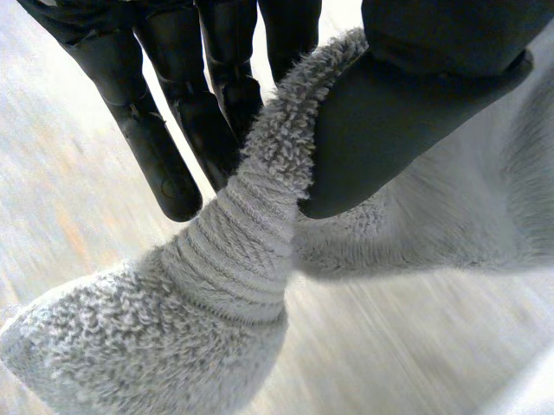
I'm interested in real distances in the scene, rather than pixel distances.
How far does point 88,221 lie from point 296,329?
0.382m

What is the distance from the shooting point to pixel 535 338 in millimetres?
559

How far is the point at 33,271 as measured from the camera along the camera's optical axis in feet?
1.744

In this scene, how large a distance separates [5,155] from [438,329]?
0.784 m

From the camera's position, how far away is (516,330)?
56.0cm

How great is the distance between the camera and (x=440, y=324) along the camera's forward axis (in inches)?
21.82

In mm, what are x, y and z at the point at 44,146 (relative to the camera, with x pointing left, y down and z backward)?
(404, -111, -584)

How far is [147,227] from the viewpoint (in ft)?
1.841

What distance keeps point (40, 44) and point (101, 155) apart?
0.260 meters

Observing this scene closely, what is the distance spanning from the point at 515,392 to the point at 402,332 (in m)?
0.195

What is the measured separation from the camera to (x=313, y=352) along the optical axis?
52.9cm

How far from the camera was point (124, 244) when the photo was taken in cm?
55.1

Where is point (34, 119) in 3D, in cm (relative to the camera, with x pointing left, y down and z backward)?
(43.0, -16.1, -59.5)

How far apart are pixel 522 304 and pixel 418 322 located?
18.8 cm

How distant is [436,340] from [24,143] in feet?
2.525

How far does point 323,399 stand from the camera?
51.1 cm

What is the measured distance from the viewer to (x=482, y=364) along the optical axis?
1.778 feet

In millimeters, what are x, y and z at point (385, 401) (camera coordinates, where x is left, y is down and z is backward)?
(-165, 294, -517)
